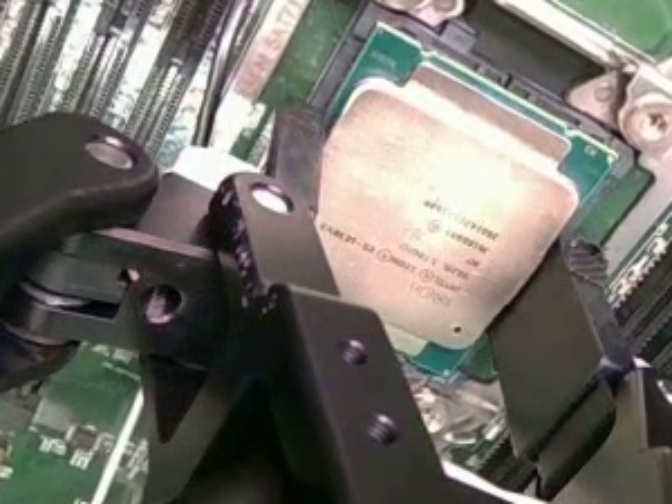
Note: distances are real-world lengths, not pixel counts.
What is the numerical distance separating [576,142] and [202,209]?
6.3 cm

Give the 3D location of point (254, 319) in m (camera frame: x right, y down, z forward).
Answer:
(-0.009, 0.007, 0.094)

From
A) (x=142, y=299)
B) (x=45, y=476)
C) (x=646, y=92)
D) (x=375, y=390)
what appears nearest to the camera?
(x=375, y=390)

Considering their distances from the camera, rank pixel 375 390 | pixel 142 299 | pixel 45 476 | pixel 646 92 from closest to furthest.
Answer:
pixel 375 390 → pixel 142 299 → pixel 646 92 → pixel 45 476

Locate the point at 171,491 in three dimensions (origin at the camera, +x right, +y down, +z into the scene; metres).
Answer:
(-0.018, 0.027, 0.098)

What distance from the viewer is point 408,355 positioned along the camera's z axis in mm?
162

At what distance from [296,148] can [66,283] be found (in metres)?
0.044

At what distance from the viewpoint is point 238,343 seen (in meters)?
0.096

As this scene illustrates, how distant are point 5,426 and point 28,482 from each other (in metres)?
0.016

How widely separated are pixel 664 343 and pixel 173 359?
101 mm

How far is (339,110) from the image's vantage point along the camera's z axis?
0.463 feet

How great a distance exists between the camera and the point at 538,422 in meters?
0.134

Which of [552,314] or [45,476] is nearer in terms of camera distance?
[552,314]

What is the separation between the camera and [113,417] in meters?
0.182

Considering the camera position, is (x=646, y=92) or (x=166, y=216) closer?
(x=166, y=216)

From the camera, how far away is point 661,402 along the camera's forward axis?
0.117 m

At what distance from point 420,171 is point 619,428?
0.051 metres

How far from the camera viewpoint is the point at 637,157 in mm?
148

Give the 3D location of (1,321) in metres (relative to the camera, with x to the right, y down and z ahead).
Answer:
(-0.037, 0.008, 0.100)

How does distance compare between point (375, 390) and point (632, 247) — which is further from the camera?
point (632, 247)

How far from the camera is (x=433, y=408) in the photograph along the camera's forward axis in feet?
0.564

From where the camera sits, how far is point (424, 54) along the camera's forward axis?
0.447 feet

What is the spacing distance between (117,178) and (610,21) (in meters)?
0.081
